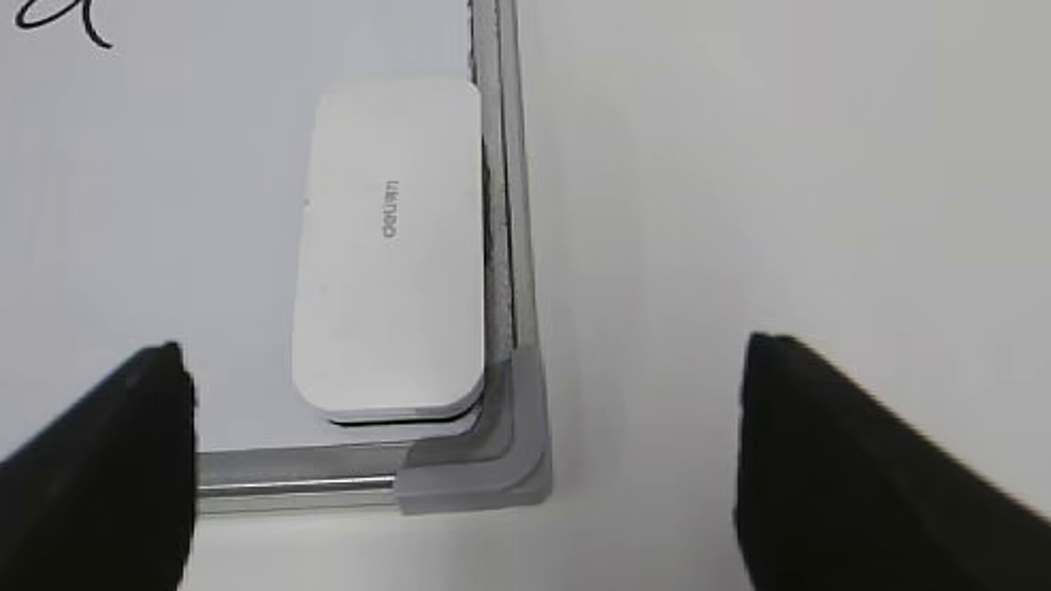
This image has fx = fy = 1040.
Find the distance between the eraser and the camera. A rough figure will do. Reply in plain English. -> Around 14in.
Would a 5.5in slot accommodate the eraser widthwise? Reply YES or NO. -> YES.
